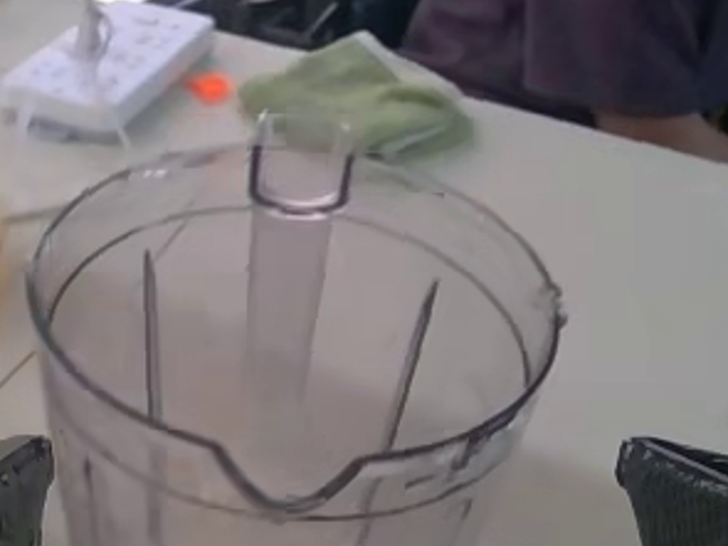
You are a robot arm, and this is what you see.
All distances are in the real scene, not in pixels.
the spot at [381, 221] ↔ the spot at [30, 95] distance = 16.4 inches
depth at the spot at [391, 85] = 28.5 inches
depth of the spot at [381, 221] = 11.3 inches
spatial distance the spot at [445, 263] to the spot at [70, 497] = 4.8 inches
deeper object, the spot at [201, 184] vs the spot at [336, 490] = the spot at [201, 184]
sensor-to-spot at [30, 95] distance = 24.6 inches
the spot at [70, 497] depth (from camera) = 8.8 inches
distance between the spot at [391, 85] and the spot at [201, 184] = 18.1 inches
